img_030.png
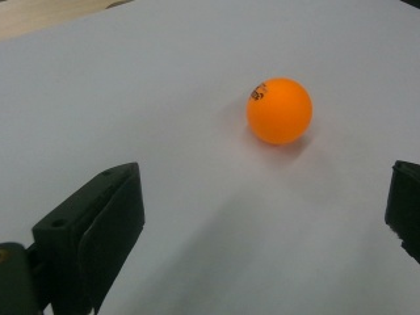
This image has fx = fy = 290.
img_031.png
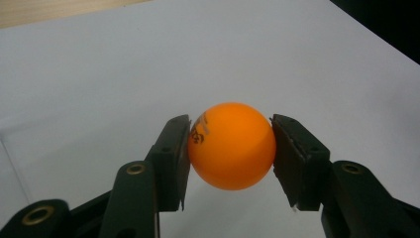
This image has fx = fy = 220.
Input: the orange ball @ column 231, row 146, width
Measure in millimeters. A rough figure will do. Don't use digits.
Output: Thirty-three millimetres
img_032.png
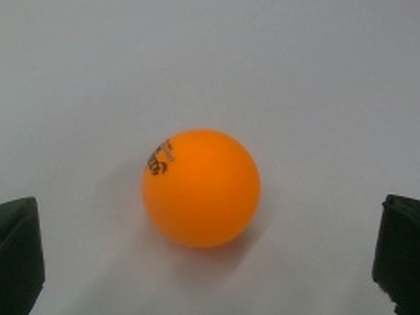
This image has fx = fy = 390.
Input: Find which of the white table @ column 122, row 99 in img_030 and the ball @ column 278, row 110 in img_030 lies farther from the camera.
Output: The white table
